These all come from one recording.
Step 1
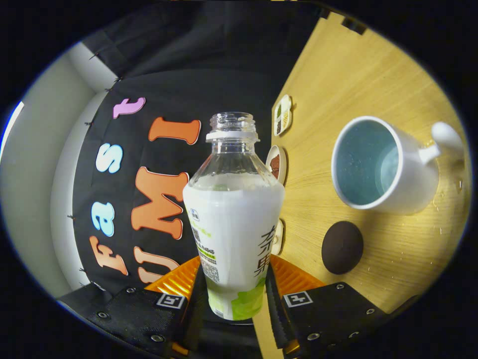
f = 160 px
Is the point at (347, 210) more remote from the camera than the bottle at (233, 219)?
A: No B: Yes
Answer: B
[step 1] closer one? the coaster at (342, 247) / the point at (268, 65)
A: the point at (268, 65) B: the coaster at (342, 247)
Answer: B
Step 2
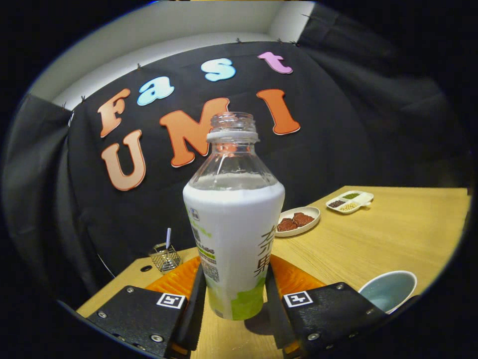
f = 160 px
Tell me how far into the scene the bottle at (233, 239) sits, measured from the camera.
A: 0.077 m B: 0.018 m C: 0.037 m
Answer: A
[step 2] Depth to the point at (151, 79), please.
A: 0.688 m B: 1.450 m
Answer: A
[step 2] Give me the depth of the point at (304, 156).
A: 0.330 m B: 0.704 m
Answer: B
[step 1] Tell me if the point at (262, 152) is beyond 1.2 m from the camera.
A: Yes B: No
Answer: B
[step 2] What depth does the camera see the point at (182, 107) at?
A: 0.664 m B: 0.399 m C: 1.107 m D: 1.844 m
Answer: A
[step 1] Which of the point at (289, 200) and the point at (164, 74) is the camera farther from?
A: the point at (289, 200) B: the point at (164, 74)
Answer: B
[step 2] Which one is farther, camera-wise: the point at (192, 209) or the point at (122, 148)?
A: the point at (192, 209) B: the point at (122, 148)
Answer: B
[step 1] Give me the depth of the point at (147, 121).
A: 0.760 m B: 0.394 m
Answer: A
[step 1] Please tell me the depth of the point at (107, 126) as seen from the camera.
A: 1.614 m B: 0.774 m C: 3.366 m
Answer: B
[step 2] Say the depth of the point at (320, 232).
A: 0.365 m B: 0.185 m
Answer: A
